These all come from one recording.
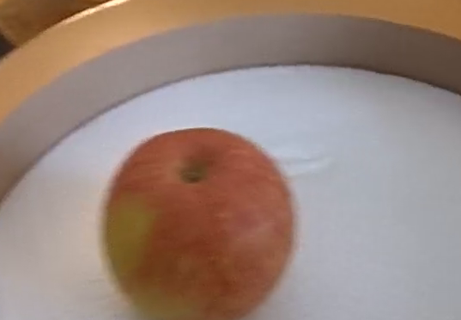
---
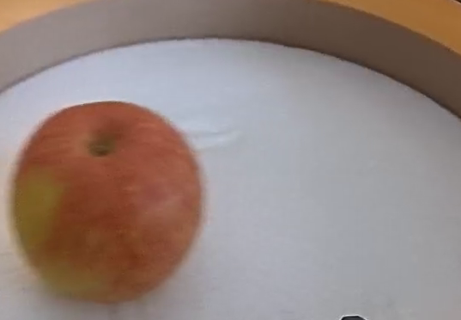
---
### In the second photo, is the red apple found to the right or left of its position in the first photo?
left

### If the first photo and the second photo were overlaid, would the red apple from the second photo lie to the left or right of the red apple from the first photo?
left

